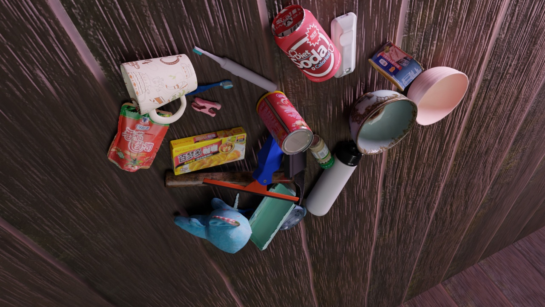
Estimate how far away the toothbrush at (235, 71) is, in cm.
69.1
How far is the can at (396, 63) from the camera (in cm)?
79.8
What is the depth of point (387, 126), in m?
0.847
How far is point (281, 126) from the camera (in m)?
0.722
